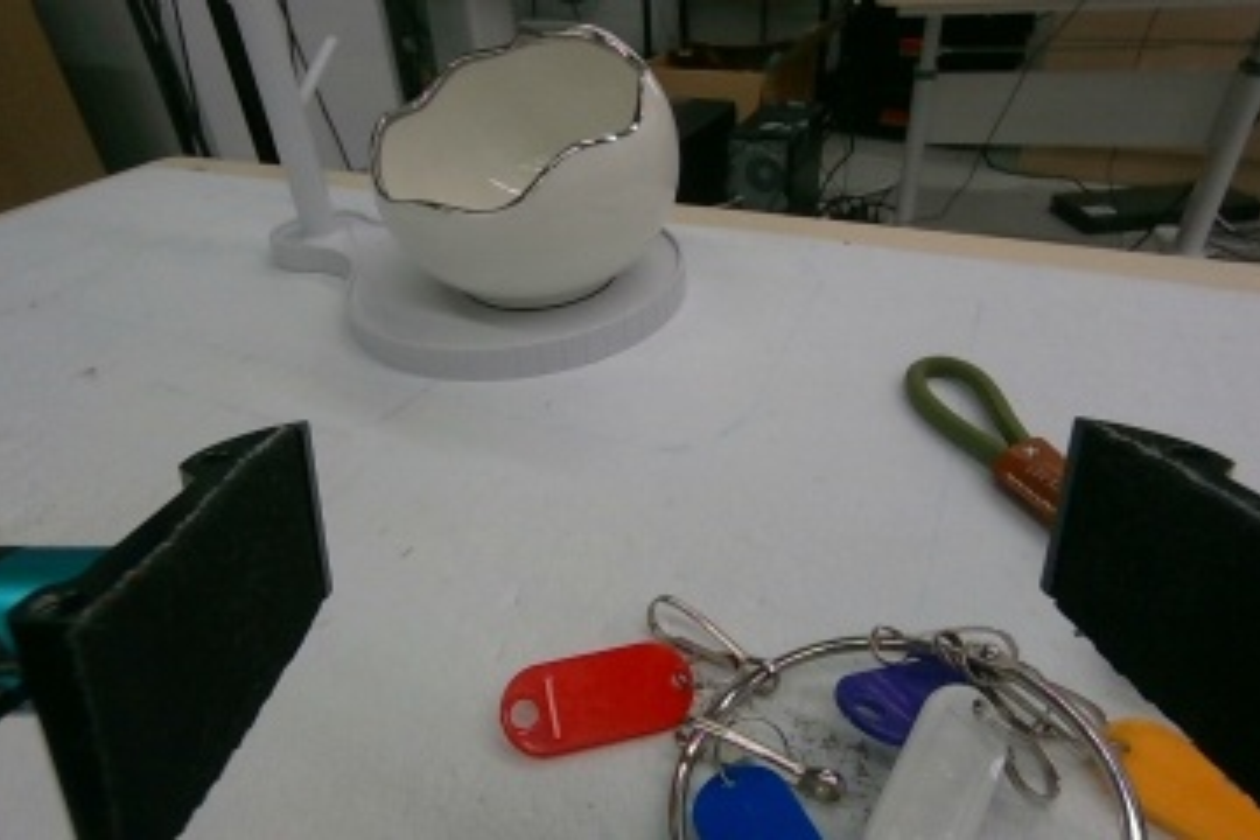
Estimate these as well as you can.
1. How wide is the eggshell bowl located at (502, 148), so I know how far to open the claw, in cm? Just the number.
12.2
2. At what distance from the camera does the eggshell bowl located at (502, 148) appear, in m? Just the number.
0.378
